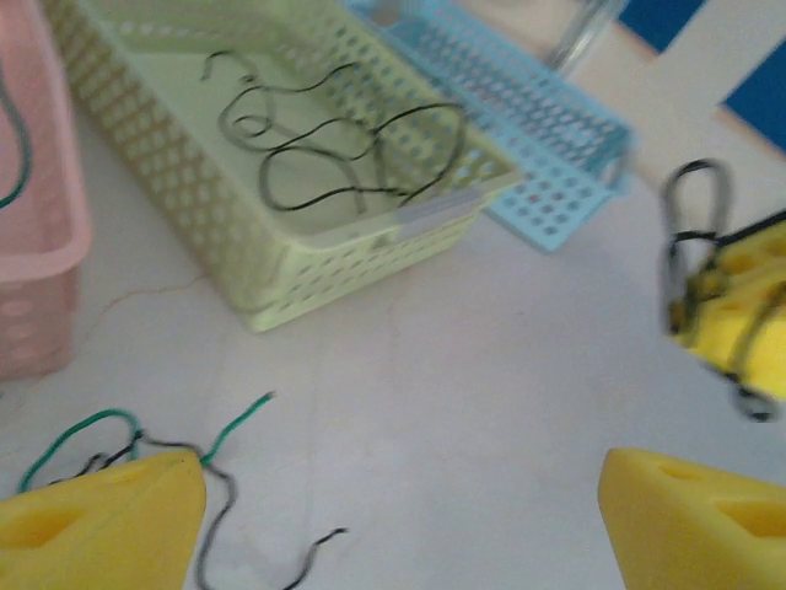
Input: After a vertical flip (top swapped with bottom), which half of the image would the part of the pink basket at pixel [44, 226] be in, left or right?
Output: left
Input: Before grasping, the arm should get the pink basket at pixel [44, 226] into the image centre. Should the camera yaw left or right?
Output: left
